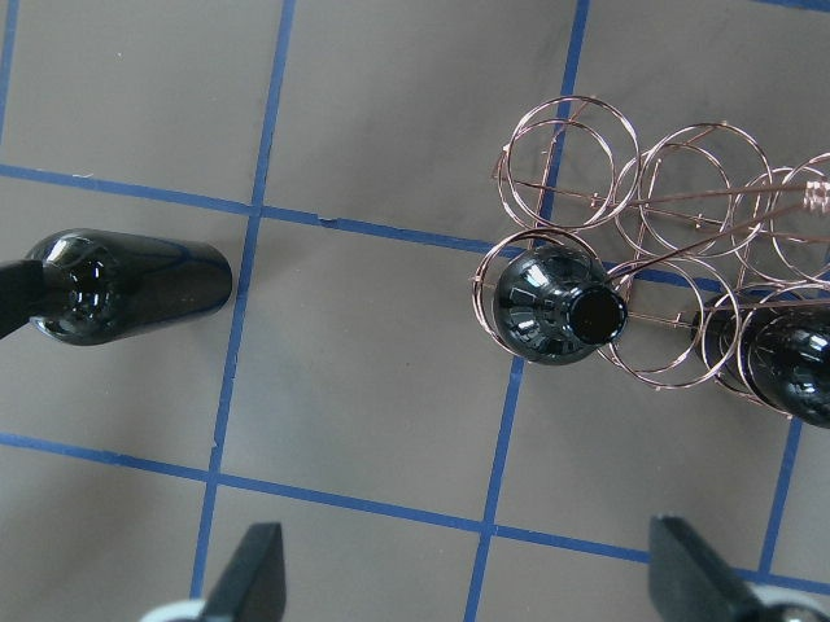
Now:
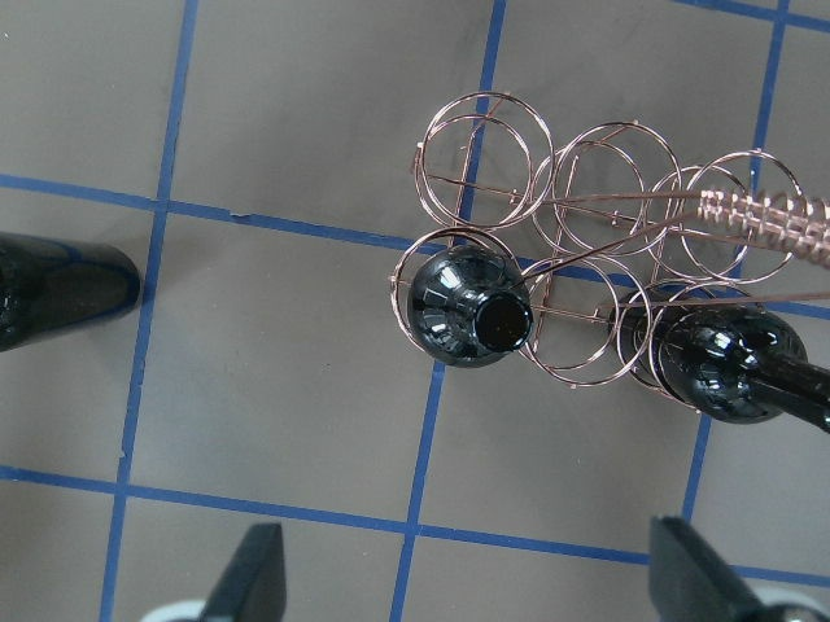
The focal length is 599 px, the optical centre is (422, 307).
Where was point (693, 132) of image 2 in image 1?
[782, 133]
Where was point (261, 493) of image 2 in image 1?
[342, 486]
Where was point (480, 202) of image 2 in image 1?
[561, 206]
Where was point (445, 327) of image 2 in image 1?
[533, 323]
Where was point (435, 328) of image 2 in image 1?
[522, 325]
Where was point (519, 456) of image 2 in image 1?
[597, 461]
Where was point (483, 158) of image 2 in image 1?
[563, 162]
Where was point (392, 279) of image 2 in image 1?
[476, 279]
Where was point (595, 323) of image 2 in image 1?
[678, 327]
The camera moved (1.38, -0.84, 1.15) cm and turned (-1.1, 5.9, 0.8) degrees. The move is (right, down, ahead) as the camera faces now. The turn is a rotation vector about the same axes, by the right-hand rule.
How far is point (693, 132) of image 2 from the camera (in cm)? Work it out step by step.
Match in image 1: (782, 133)
Lens distortion: small
Without the rotation = (782, 133) rotated by (1.1, -5.9, -0.8) degrees = (702, 126)
Shift in x = 702 - 693 = 9 px, too small to triangulate
Estimated depth ≈ 50.3 cm
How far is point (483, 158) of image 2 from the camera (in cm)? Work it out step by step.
Match in image 1: (563, 162)
Lens distortion: small
Without the rotation = (563, 162) rotated by (1.1, -5.9, -0.8) degrees = (498, 151)
Shift in x = 498 - 483 = 15 px
Pixels from centre = 498 - 422 = 76 px
Depth = (focal length · move right - pixels from centre · move ahead) / shift = (599 · 1.38 - 76 · 1.15) / 15 = (826.62 - 87.4) / 15 = 739.22 / 15 = 49.3 cm
